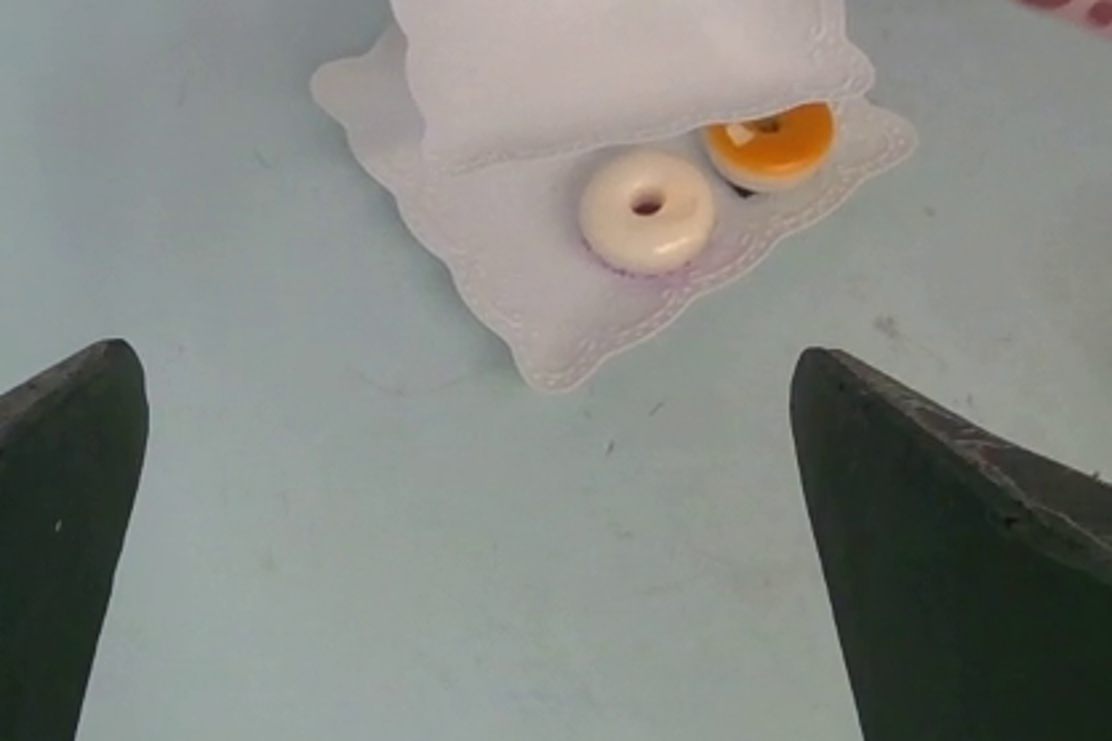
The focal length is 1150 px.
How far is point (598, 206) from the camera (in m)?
0.59
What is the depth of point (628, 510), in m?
0.55
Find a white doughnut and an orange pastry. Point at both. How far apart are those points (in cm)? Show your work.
White doughnut: at (652, 203), depth ≈ 59.1 cm
Orange pastry: at (769, 153), depth ≈ 58.7 cm
Gap in the image plane ≈ 6.5 cm
Depth gap = 59.1 − 58.7 = 0.4 cm
Distance = √(gap in the image plane² + depth gap²) = √(6.5² + 0.4²) = 6.5 cm
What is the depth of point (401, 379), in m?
0.59
